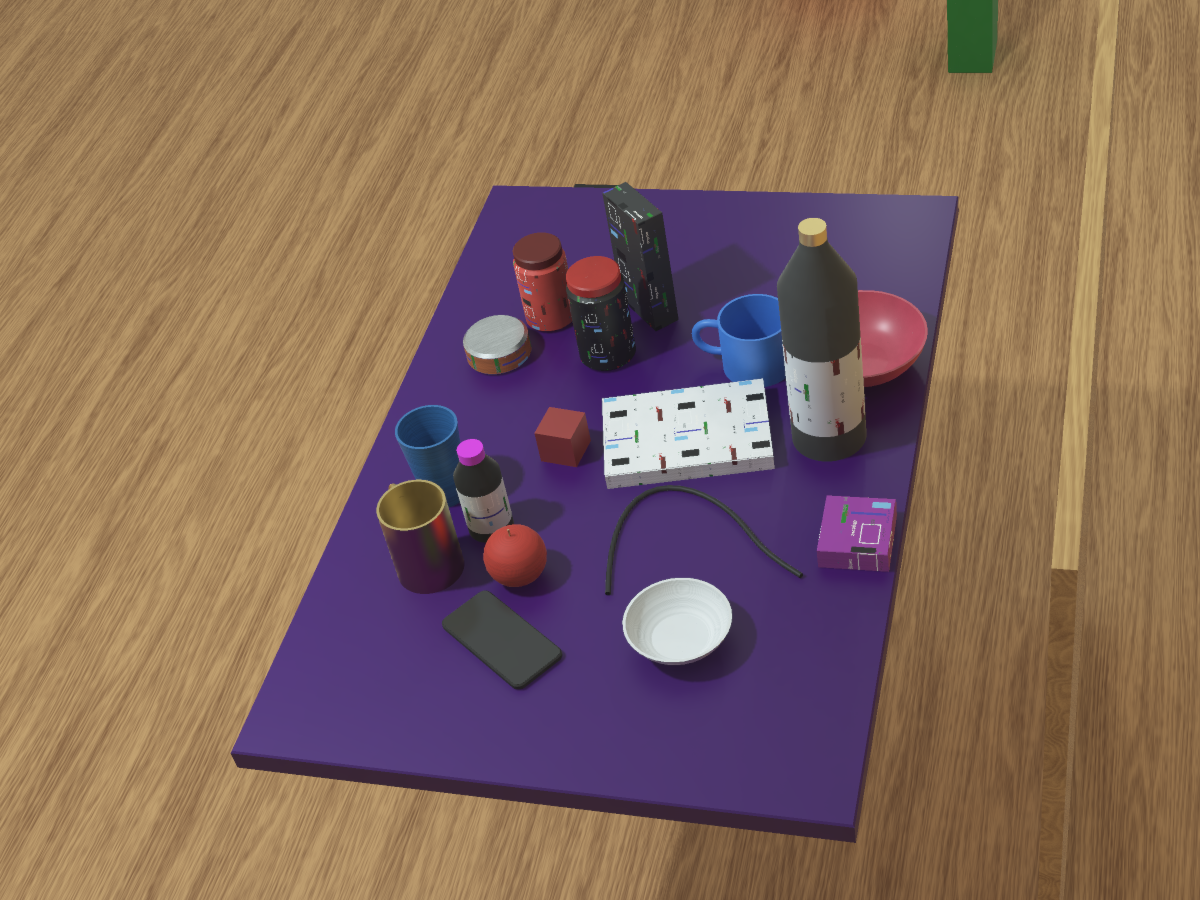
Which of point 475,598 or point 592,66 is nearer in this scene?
point 475,598

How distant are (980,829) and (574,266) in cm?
112.6

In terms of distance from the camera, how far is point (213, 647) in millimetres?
3201

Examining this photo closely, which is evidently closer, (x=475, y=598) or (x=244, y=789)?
(x=475, y=598)

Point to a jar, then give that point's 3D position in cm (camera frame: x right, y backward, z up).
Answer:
(600, 313), at (0.1, -218.3, 16.8)

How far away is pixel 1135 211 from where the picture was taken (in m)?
3.70

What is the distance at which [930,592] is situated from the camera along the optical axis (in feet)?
9.99

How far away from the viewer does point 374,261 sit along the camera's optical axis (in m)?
3.97

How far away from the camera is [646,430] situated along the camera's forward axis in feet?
7.00

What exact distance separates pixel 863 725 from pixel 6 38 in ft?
13.08

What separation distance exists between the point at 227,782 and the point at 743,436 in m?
1.31

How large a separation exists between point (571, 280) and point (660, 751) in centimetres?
63.7

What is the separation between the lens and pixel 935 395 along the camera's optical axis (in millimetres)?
3394

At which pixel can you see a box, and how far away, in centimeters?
[857,533], 195.5 centimeters

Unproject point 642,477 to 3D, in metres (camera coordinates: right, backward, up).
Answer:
(0.050, -2.091, -0.032)

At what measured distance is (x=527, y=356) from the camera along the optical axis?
7.503ft

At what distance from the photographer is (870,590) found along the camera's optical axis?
1.93 meters

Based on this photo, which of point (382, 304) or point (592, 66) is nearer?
point (382, 304)

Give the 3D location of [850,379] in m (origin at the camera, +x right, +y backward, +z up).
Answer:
(0.283, -2.005, 0.080)
